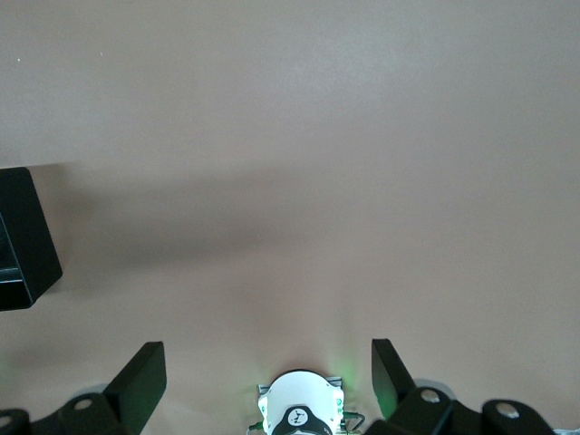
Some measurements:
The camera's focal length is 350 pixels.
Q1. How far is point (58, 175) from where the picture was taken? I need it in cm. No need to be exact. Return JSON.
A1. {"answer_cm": 63}

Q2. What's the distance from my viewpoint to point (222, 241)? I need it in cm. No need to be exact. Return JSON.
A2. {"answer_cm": 67}

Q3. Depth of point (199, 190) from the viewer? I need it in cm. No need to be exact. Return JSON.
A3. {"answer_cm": 64}

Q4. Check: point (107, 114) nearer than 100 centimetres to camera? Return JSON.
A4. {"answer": true}

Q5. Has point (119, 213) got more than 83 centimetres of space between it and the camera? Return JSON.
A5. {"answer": false}

